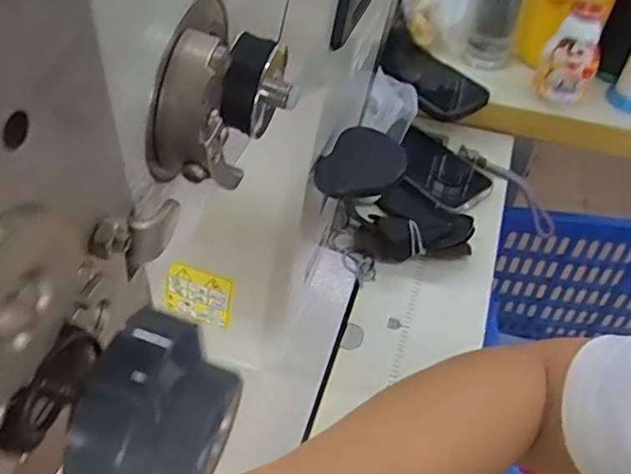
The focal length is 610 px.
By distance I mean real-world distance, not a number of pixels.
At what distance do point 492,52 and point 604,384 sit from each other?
53.3cm

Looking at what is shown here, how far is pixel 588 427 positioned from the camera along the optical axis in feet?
0.974

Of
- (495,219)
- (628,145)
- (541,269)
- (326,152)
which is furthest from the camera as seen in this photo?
(541,269)

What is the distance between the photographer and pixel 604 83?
725 mm

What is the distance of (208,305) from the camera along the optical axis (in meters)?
0.437

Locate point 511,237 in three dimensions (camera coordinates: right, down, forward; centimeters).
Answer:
(28.3, 0.1, 88.7)

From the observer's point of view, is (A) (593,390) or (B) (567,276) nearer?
(A) (593,390)

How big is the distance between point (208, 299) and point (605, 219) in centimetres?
65.0

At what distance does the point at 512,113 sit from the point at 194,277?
43.5 centimetres

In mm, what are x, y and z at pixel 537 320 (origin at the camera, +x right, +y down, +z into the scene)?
(366, 137, 1009)

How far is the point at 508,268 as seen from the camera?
0.934 metres

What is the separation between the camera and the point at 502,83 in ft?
2.450

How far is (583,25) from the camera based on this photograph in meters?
0.642

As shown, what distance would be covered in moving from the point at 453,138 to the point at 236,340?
1.216 feet

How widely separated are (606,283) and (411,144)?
1.402 feet

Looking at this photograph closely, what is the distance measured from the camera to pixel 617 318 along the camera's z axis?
97.4cm

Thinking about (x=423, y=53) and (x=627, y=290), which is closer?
(x=423, y=53)

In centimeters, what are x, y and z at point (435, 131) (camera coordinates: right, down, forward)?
(13.6, -12.0, 69.6)

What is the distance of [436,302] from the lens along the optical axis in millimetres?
542

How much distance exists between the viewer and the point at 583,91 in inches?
26.83

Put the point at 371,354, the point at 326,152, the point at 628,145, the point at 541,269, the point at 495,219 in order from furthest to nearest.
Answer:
the point at 541,269, the point at 628,145, the point at 495,219, the point at 371,354, the point at 326,152

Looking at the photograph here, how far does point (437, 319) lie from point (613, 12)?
0.417 m

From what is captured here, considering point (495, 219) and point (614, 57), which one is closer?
point (495, 219)
